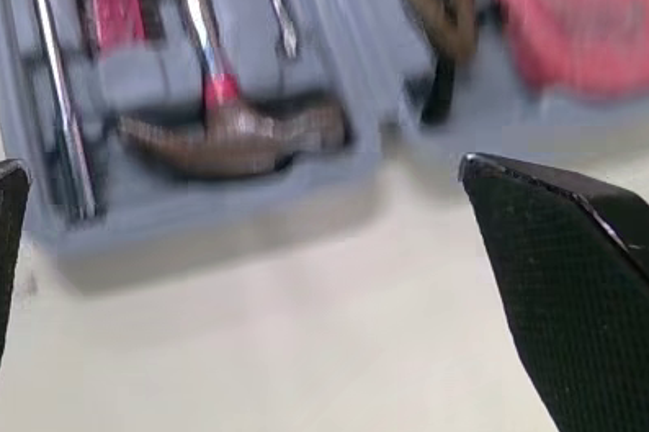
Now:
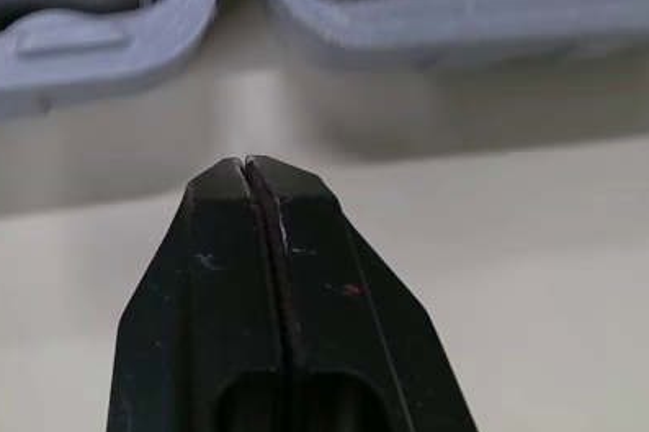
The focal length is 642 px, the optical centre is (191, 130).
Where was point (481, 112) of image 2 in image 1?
hidden
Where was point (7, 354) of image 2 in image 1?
[309, 312]
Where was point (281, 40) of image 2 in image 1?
[408, 149]
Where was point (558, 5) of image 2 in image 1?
[539, 118]
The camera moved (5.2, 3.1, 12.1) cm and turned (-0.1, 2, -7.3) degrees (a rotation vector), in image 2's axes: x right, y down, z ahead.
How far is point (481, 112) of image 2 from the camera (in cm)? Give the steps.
In image 1: hidden, so can't triangulate
Depth by eye ≈ 11.2 cm
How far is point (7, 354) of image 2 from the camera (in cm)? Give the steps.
In image 1: (309, 312)
Lens distortion: small
With the camera's turn undone = (309, 312) rotated by (0.1, -2, 7.3) degrees = (262, 322)
Parallax in x = 262 − 7 = 255 px
Pixels from centre = 262 − 191 = 71 px
Depth = (focal length × move right − pixels from centre × move ahead) ÷ parallax = (642 × 5.2 − 71 × 12.1) ÷ 255 = (3338.4 − 859.1) ÷ 255 = 2479.3 ÷ 255 = 9.7 cm
